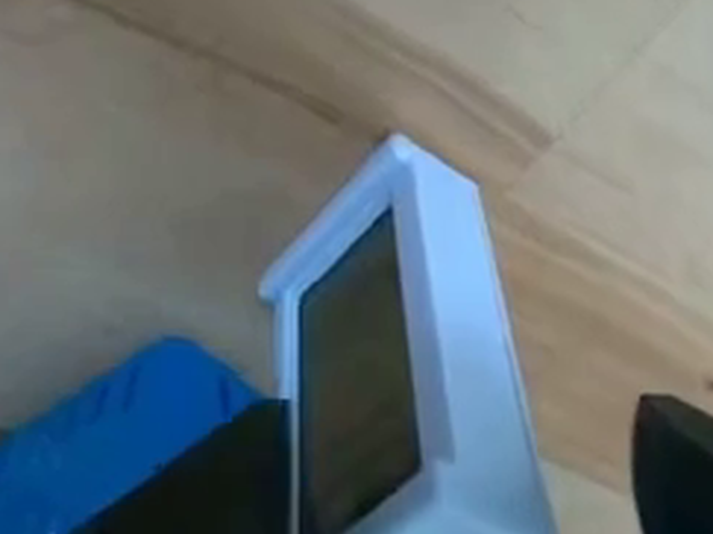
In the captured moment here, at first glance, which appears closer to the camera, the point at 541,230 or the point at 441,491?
the point at 441,491

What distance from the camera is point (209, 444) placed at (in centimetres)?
9.3

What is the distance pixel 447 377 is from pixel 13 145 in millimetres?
73

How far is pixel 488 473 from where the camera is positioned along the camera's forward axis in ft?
0.308

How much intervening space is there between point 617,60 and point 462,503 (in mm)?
73

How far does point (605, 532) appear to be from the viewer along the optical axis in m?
0.205

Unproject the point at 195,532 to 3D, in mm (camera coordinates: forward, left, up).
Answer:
(73, 12, -20)

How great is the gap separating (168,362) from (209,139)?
0.127ft

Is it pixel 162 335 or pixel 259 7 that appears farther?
pixel 162 335

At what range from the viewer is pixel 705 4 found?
130 mm

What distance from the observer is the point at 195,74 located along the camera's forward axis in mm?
130

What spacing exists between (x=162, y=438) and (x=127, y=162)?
1.56 inches

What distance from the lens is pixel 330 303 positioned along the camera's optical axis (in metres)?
0.131

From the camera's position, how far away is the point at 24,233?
145mm

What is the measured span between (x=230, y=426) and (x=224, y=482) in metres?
0.015

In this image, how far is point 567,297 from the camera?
6.33 inches

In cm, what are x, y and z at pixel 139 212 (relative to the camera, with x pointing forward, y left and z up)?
(14.4, 3.2, 0.8)

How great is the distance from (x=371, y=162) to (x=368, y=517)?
0.192 ft

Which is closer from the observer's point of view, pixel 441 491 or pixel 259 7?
pixel 441 491

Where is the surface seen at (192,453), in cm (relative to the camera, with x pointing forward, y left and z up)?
(9.0, 1.5, -1.8)

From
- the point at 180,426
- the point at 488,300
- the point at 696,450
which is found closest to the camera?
the point at 696,450

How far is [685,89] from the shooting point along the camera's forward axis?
138mm

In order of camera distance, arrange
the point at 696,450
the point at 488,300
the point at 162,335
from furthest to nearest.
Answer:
the point at 162,335, the point at 488,300, the point at 696,450
